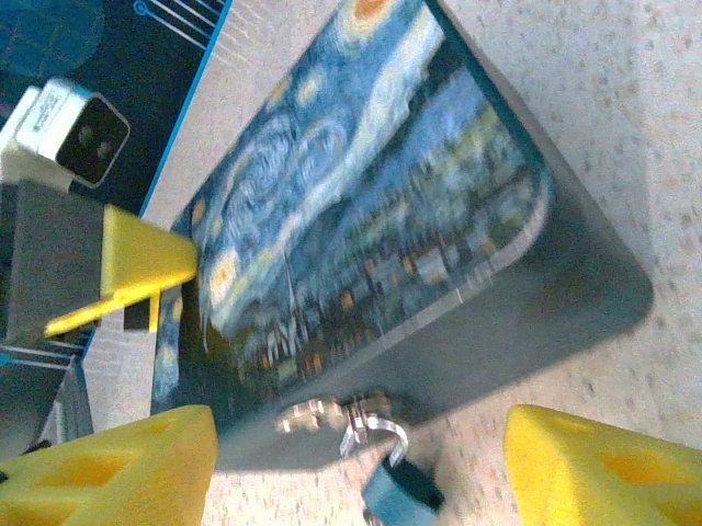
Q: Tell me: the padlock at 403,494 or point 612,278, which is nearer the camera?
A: point 612,278
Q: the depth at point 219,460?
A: 146 millimetres
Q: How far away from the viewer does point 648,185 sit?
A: 132 millimetres
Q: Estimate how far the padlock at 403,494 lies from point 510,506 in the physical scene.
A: 34 millimetres
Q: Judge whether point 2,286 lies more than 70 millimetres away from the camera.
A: yes
